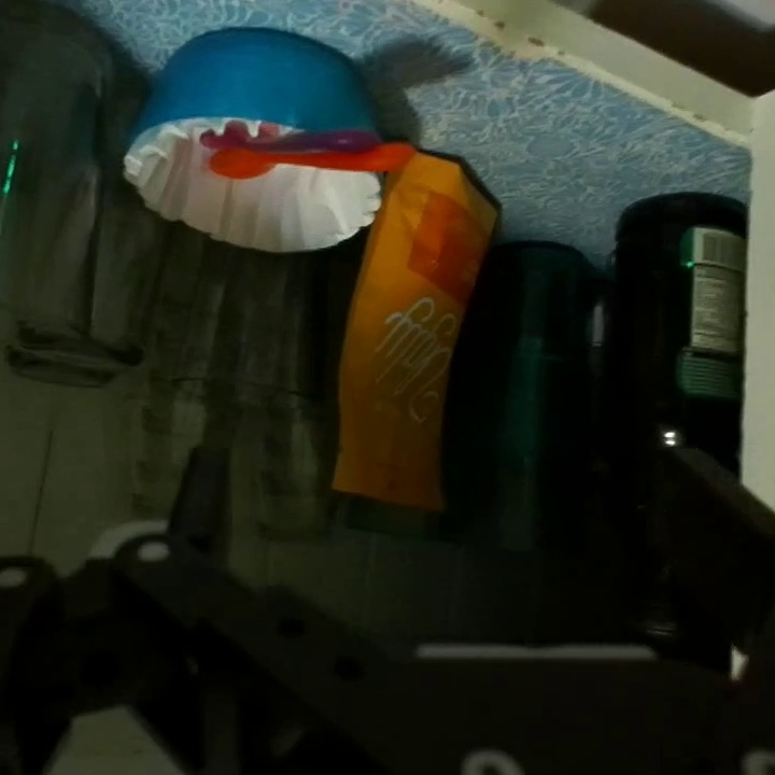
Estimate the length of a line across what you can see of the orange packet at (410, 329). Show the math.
Actual size ≈ 17.7 cm
Endpoints: (379, 499), (443, 159)
Size in the image = sqrt((443 - 379)^2 + (499 - 159)^2) = 346 px
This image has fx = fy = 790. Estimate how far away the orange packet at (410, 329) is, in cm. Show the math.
Depth = focal length * actual size / size in the image = 790 * 17.7 / 346 = 40.4 cm
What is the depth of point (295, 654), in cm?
8.7
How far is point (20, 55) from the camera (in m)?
0.330
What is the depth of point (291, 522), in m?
0.527
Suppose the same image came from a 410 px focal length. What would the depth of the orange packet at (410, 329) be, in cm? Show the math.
Depth = focal length * actual size / size in the image = 410 * 17.7 / 346 = 21.0 cm
